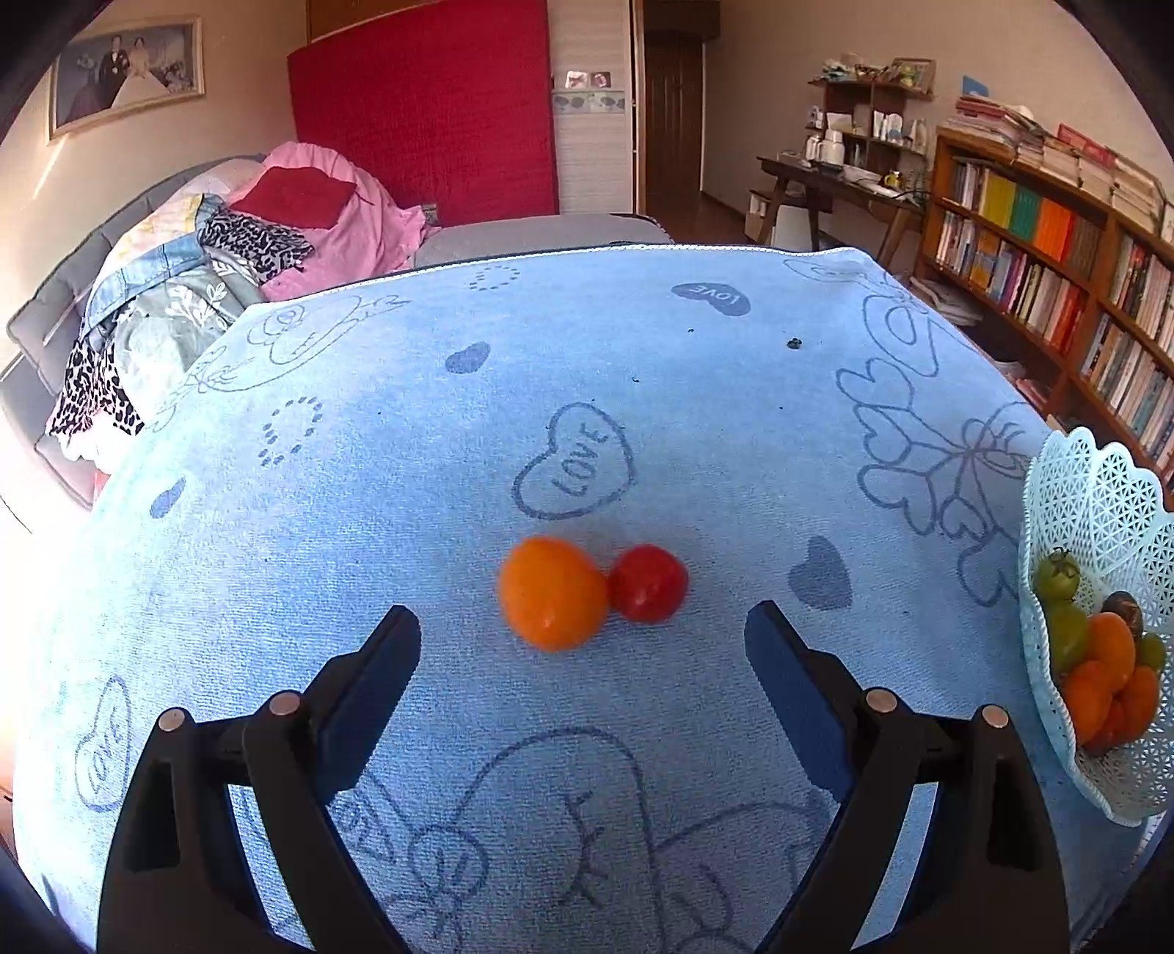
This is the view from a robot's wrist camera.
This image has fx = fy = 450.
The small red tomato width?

0.029 m

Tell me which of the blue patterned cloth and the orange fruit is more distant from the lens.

the blue patterned cloth

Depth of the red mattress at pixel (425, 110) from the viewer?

1.980 m

